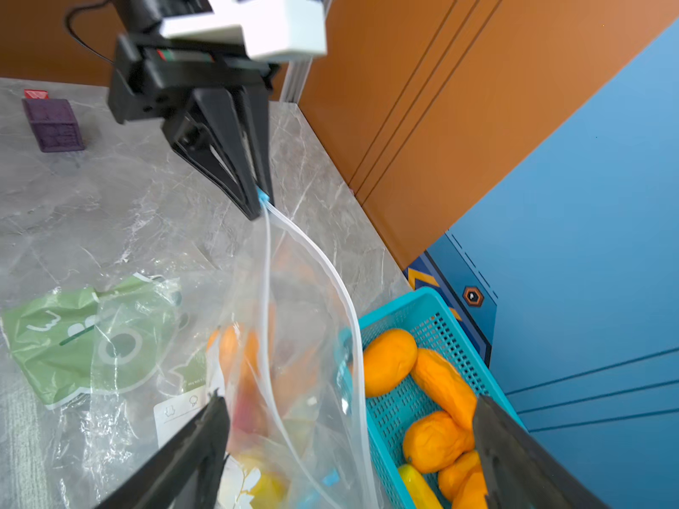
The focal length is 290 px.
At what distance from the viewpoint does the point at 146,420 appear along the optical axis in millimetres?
371

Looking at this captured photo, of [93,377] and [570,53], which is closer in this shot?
[93,377]

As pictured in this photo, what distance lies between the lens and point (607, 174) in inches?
15.12

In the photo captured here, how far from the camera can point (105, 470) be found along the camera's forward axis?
337 mm

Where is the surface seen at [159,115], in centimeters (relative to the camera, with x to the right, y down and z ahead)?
(-11.5, -8.3, 18.7)

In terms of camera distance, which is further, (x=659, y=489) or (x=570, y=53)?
(x=659, y=489)

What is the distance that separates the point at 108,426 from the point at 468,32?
75.2cm

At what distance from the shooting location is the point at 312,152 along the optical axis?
785mm

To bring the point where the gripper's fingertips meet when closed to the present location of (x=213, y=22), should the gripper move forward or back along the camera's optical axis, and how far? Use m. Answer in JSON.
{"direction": "forward", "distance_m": 0.050}

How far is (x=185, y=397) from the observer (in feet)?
1.27

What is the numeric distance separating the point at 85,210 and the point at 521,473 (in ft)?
2.01

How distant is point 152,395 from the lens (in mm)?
385

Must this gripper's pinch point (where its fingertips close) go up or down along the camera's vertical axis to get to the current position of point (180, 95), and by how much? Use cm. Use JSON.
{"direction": "up", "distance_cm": 13.6}

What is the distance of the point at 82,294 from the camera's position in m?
0.35

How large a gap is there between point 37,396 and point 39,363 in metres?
0.03

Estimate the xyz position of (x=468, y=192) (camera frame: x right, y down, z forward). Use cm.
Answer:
(25.2, -11.4, 54.5)

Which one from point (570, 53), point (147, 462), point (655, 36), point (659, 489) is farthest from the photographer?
point (659, 489)

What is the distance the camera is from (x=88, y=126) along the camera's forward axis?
0.55m

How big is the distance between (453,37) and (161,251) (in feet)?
2.02

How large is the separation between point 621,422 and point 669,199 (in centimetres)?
33.1

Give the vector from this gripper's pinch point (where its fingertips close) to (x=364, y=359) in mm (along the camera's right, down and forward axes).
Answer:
(38, 117, 391)

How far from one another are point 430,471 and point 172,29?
55.1 cm

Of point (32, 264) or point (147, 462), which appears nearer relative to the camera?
point (147, 462)

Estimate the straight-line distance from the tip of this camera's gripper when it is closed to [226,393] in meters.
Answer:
0.18

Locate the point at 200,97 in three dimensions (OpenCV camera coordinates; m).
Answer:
(-0.080, -0.085, 0.168)

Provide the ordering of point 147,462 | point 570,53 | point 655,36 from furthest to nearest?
point 570,53, point 655,36, point 147,462

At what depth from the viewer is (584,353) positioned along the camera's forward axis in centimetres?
46.0
